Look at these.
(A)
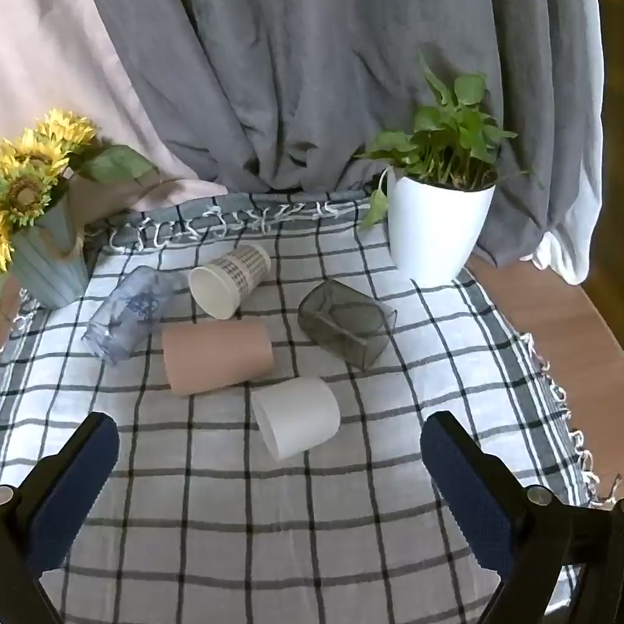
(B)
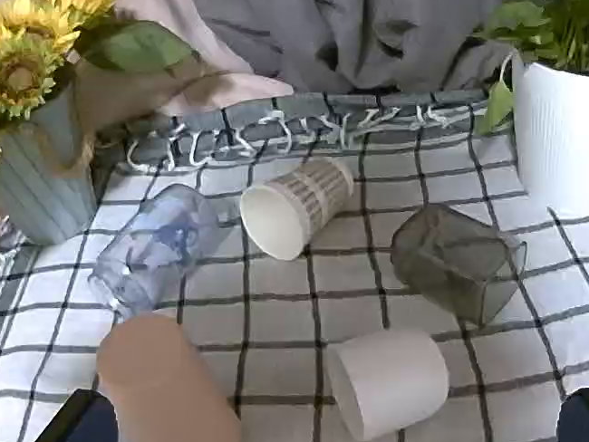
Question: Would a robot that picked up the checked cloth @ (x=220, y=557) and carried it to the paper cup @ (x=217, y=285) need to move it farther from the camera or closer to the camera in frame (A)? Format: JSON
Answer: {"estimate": "farther"}

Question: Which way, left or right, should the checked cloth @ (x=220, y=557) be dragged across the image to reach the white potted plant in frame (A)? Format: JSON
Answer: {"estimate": "right"}

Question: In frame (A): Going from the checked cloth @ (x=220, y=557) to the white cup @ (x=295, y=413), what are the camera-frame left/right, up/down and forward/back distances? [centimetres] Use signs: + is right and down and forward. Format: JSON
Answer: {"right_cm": 6.4, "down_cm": -12.9, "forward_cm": 3.3}

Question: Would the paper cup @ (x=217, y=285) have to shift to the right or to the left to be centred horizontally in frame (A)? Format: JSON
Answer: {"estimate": "right"}

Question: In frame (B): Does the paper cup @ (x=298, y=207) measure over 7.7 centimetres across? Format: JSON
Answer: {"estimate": false}

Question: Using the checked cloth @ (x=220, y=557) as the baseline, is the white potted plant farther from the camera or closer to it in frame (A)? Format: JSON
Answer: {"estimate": "farther"}

